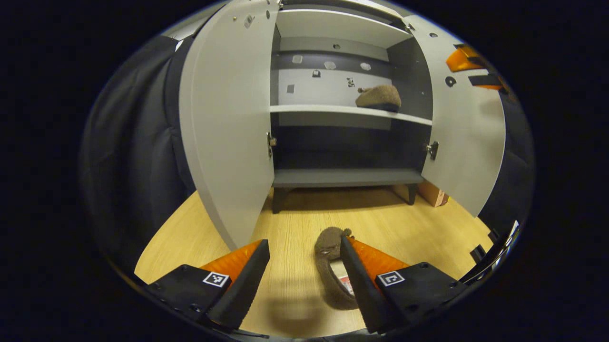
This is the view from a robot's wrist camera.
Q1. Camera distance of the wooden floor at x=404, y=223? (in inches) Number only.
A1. 15.6

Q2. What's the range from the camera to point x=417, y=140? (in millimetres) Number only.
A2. 448

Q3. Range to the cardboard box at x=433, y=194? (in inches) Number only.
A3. 18.1

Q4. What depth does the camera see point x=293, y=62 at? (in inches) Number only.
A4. 20.1

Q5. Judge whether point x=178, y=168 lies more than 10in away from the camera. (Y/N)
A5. Y

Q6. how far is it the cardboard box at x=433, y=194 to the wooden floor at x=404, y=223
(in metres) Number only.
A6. 0.234

